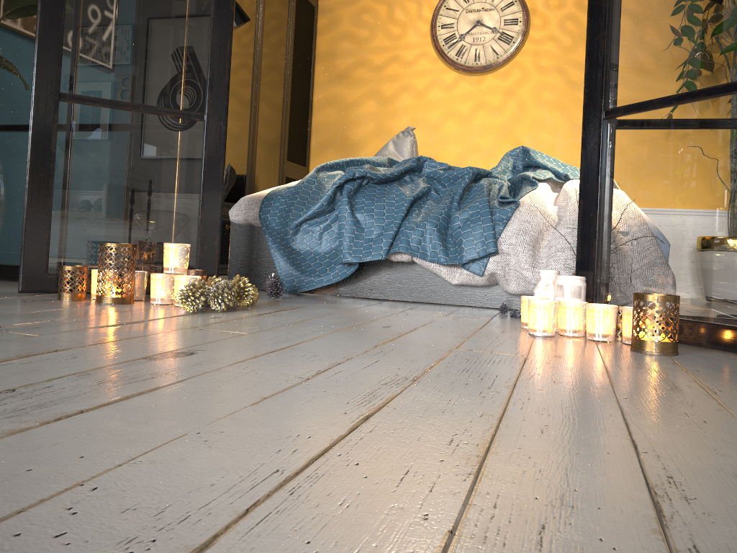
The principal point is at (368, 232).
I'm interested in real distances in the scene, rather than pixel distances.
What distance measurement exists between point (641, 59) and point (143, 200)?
1665 mm

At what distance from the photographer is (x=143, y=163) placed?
222 cm

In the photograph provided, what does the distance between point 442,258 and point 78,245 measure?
4.25 ft

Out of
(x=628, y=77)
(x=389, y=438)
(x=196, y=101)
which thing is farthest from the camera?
(x=196, y=101)

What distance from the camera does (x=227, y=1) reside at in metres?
2.35

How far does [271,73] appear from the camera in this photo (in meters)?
4.41

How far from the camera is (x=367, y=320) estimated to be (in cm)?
191

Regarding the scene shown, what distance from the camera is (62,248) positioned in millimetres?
2105

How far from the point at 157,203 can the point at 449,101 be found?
3.04m

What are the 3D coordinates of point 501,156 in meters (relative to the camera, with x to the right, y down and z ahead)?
(0.98, -0.56, 4.69)

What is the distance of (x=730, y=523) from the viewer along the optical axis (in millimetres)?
534

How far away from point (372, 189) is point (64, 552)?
7.71 ft

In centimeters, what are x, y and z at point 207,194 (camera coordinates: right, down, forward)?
(-59, -14, 232)

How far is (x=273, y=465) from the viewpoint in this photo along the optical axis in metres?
0.61

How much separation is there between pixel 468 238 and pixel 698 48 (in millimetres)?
1025

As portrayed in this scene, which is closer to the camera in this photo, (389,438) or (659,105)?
(389,438)

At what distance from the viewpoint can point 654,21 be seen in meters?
1.80

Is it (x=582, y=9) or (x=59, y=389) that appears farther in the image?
(x=582, y=9)

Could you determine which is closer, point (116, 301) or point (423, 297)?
point (116, 301)

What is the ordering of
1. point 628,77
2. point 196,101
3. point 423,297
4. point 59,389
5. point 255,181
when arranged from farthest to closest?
point 255,181 → point 423,297 → point 196,101 → point 628,77 → point 59,389

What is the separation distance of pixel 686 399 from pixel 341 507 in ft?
2.38

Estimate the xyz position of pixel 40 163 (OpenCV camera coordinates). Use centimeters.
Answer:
(-106, -22, 206)

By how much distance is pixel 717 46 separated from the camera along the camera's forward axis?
5.32ft
